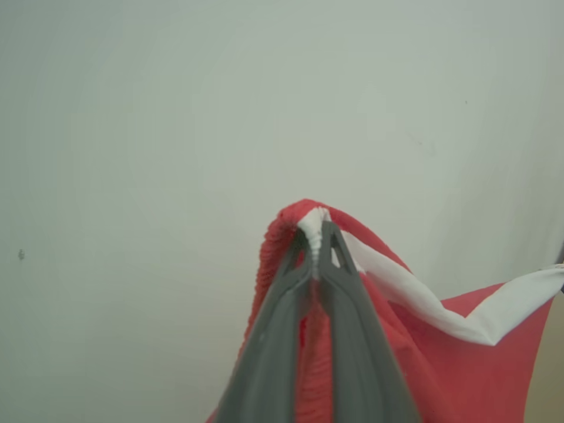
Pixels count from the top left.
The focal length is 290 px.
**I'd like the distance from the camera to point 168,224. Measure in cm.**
28.6 centimeters

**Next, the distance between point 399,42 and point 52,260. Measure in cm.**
42.2 centimeters

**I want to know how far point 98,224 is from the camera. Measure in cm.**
25.9 centimeters

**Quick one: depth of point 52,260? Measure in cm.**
24.7 centimeters

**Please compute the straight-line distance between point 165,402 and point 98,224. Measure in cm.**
21.2 centimeters

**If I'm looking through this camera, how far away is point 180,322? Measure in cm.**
31.0 centimeters

